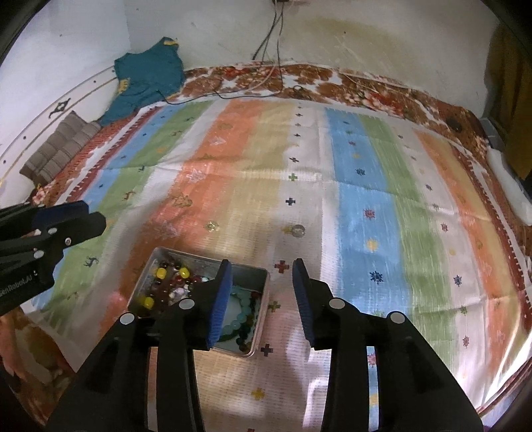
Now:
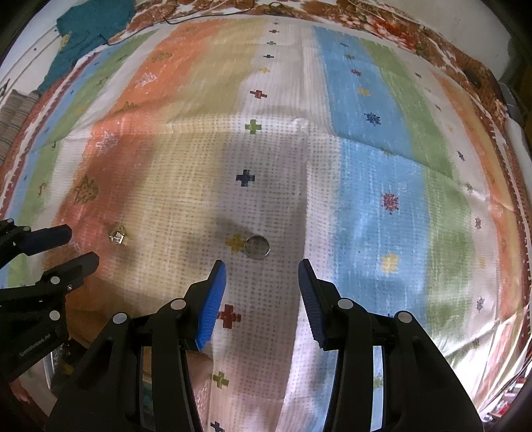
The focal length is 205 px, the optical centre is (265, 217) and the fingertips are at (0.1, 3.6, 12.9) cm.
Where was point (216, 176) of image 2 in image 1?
[274, 200]
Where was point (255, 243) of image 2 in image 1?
[297, 229]
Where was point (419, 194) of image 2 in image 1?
[389, 209]
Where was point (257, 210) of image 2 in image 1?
[297, 215]
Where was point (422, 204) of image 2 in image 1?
[392, 215]
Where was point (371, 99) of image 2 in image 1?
[360, 160]
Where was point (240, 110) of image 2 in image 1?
[285, 168]
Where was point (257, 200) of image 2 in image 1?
[297, 211]
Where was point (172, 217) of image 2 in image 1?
[249, 218]
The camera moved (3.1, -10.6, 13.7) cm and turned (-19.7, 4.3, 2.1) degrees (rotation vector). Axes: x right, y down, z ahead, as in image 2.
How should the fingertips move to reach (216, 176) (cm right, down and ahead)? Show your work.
Same point in image 1: (274, 200)
Lens distortion: small
With the camera's turn undone = (274, 200) rotated by (19.7, -4.3, -2.1) degrees = (256, 124)
Parallax in y = 124 - 176 = -52 px
Pixels from centre = 124 - 217 = -93 px
Depth = (focal length * move down - pixels from centre * move ahead) / parallax = (205 * (-10.6) - (-93) * 13.7) / (-52) = (-2173 - (-1274.1)) / (-52) = -898.9 / (-52) = 17.3 cm
Right of the camera ~ -4.2 cm
Down from the camera ~ -3.6 cm
From the fingertips = (right, down, depth) - fingertips = (-4.2, -3.6, 17.3) - (0.1, 3.6, 12.9) = (-4.3, -7.2, 4.4) cm
Would closing now pinch that exact spot? no
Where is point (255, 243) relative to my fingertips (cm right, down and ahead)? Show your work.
Same point in image 1: (297, 229)
Lens distortion: small
With the camera's turn undone = (297, 229) rotated by (19.7, -4.3, -2.1) degrees = (281, 156)
Parallax in y = 156 - 243 = -87 px
Pixels from centre = 156 - 217 = -61 px
Depth = (focal length * move down - pixels from centre * move ahead) / parallax = (205 * (-10.6) - (-61) * 13.7) / (-87) = (-2173 - (-835.7)) / (-87) = -1337.3 / (-87) = 15.4 cm
Right of the camera = (x - centre x) * depth / focal length = (255 - 265) * 15.4 / 205 = -0.8 cm
Down from the camera = (y - centre y) * depth / focal length = (243 - 217) * 15.4 / 205 = 2.0 cm
From the fingertips = (right, down, depth) - fingertips = (-0.8, 2.0, 15.4) - (0.1, 3.6, 12.9) = (-0.9, -1.6, 2.5) cm
Would closing now pinch that exact spot? no
